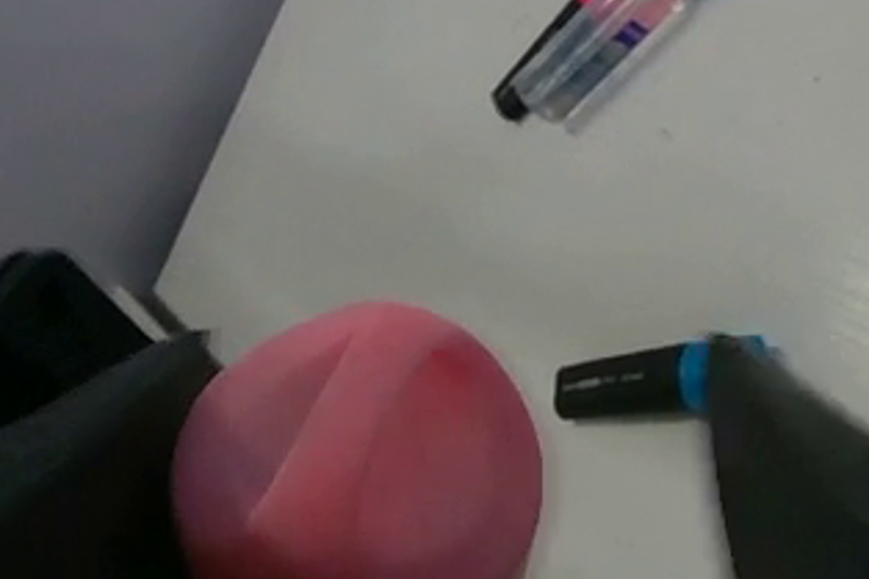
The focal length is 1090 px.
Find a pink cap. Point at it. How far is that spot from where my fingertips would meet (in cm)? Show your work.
Where the fingertips would meet: at (457, 356), depth ≈ 14.9 cm
Pink cap: at (366, 488), depth ≈ 11.7 cm
Ahead = object depth - fingertip depth = 11.7 - 14.9 = -3.2 cm
Right of the fingertips ≈ -0.9 cm
Down from the fingertips ≈ 1.0 cm
Total distance = sqrt(ahead^2 + right^2 + down^2) = sqrt((-3.2)^2 + (-0.9)^2 + 1.0^2) = 3.5 cm
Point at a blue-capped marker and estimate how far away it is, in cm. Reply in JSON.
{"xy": [657, 378], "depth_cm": 43.2}
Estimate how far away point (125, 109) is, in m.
0.831
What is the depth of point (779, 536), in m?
0.104
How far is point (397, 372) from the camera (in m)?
0.123
